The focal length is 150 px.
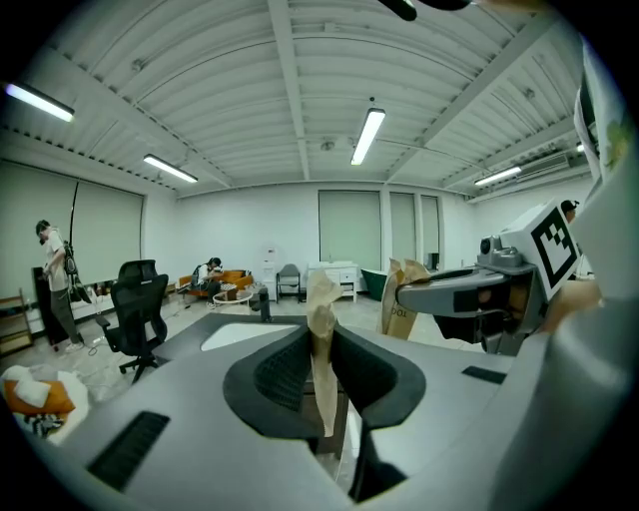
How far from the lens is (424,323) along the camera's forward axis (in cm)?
203.6

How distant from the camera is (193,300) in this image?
10.174ft

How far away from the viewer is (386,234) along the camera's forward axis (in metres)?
3.773

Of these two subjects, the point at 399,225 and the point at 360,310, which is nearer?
the point at 360,310

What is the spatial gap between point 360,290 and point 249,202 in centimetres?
372.2

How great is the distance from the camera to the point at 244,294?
7.674 ft

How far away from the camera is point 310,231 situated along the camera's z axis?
3.749 m

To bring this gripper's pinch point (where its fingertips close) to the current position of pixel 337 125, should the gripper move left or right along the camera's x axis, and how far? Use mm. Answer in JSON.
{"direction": "right", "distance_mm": 271}

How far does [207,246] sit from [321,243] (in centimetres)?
318.1

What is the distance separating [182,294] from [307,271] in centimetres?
352.5

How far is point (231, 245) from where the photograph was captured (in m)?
3.683

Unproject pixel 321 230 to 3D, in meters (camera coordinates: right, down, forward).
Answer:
(0.058, -0.616, 3.814)

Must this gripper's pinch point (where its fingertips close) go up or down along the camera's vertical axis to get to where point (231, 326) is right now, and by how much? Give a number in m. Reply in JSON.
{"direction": "down", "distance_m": 0.362}

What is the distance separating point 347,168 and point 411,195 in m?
2.129

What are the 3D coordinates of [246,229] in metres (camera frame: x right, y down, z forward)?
(-1.914, -0.656, 3.689)

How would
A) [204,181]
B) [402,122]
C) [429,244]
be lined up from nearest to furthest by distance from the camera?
1. [402,122]
2. [204,181]
3. [429,244]

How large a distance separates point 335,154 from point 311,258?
243.9 centimetres

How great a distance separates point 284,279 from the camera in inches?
135.33

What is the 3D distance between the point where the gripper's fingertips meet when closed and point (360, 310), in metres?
3.015

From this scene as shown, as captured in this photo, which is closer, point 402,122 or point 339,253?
point 402,122

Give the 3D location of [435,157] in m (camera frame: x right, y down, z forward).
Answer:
(2.487, -2.085, 2.441)

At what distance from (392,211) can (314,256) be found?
250.8 cm

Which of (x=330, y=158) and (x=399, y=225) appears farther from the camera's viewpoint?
(x=399, y=225)

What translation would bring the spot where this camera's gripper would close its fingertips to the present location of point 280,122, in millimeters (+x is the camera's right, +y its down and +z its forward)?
(-593, -2009, 1673)

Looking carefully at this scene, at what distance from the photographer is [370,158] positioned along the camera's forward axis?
2842 millimetres

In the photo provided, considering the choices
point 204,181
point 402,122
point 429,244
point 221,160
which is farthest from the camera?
point 429,244

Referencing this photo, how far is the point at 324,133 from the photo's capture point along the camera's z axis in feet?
6.822
